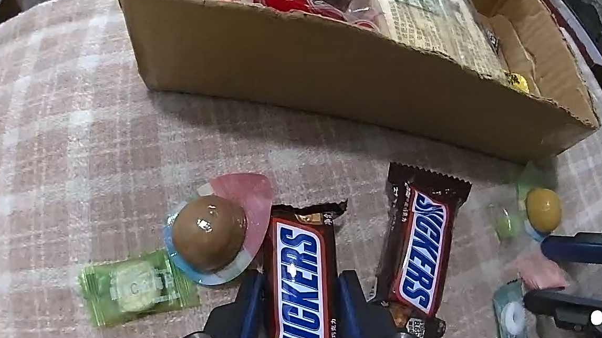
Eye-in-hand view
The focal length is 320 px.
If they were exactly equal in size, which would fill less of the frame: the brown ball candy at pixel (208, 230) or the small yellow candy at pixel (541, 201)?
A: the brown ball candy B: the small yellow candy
B

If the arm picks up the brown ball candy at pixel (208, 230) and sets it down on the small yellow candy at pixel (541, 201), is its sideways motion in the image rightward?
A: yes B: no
A

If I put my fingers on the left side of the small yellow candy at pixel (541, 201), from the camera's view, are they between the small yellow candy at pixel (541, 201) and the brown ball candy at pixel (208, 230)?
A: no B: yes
B

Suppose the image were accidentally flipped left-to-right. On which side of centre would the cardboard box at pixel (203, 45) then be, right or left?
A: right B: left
A

